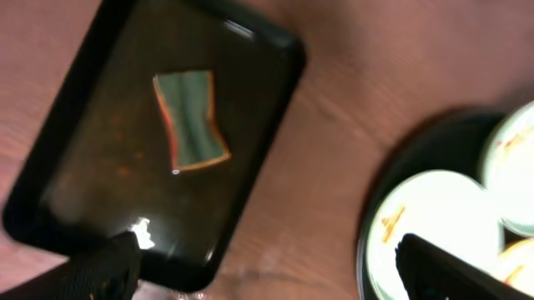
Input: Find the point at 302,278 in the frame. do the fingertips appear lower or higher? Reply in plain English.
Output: The fingertips are higher in the frame.
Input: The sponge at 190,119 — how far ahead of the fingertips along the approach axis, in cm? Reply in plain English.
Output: The remaining forward travel before the fingers are even with the sponge at 190,119 is 16.7 cm.
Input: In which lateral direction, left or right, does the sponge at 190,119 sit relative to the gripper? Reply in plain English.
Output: Relative to the gripper, the sponge at 190,119 is on the left.
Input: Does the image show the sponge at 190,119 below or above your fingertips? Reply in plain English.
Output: In the image, the sponge at 190,119 is above the fingertips.
